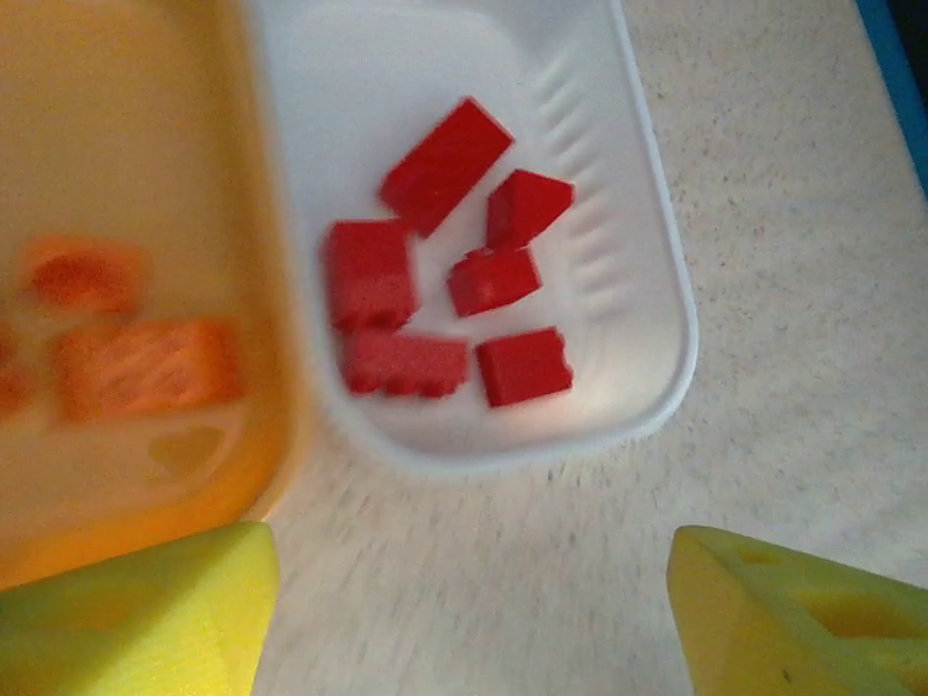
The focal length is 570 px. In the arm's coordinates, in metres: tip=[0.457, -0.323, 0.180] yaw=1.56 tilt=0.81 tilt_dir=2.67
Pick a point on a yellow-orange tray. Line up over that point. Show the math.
Yellow-orange tray: at (132, 131)
Where the gripper would land: (314, 511)
Gap right in the image ≈ -0.084 m
Gap up in the image ≈ 0.150 m
Image right, in the arm's axes = (cos(yaw), sin(yaw)) = (cos(1.56), sin(1.56)) = (0.011, 1.000)
Image up, in the arm's axes = (-sin(yaw), cos(yaw)) = (-1.000, 0.011)
Move = gap right · image right + gap up · image up = -0.084 · (0.011, 1.000) + 0.150 · (-1.000, 0.011) = (-0.151, -0.082) m
Target = tip + move = (0.457, -0.323) + (-0.151, -0.082) = (0.306, -0.405) m
Distance to move = √((-0.151)² + (-0.082)²) = 0.172 m
Lined up already (within 0.02 m)? 0.172 ≥ 0.02, so no
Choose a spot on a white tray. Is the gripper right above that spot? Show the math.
White tray: at (680, 334)
Where the gripper would land: (314, 511)
Gap right in the image ≈ 0.138 m
Gap up in the image ≈ 0.073 m
Image right, in the arm's axes = (cos(yaw), sin(yaw)) = (cos(1.56), sin(1.56)) = (0.011, 1.000)
Image up, in the arm's axes = (-sin(yaw), cos(yaw)) = (-1.000, 0.011)
Move = gap right · image right + gap up · image up = 0.138 · (0.011, 1.000) + 0.073 · (-1.000, 0.011) = (-0.071, 0.139) m
Target = tip + move = (0.457, -0.323) + (-0.071, 0.139) = (0.386, -0.184) m
Distance to move = √((-0.071)² + 0.139²) = 0.156 m
Lined up (within 0.02 m)? 0.156 ≥ 0.02, so no
